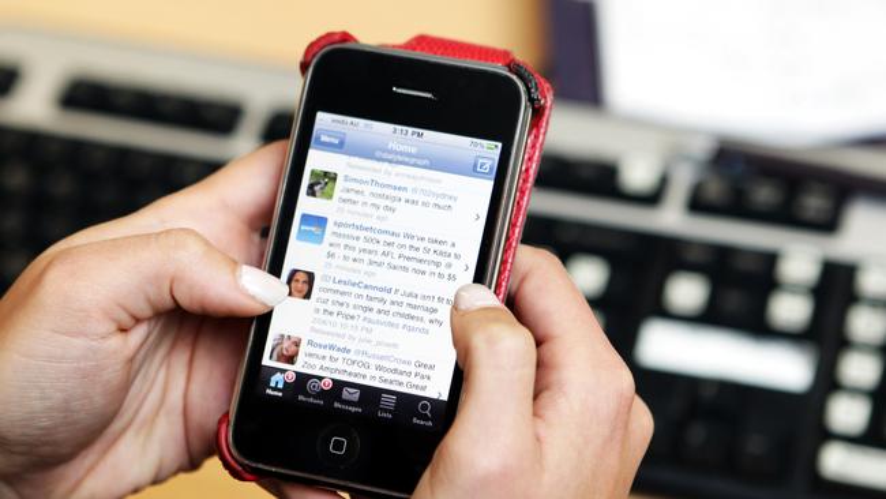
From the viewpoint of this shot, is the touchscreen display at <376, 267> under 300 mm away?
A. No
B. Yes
A
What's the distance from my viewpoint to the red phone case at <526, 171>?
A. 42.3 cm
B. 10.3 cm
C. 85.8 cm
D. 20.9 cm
A
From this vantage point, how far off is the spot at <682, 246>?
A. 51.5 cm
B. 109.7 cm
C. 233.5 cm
A
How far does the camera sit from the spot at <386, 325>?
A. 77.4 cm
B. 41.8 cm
B
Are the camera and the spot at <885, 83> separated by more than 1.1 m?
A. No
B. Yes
A
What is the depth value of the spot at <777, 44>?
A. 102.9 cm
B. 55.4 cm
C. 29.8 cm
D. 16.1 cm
B
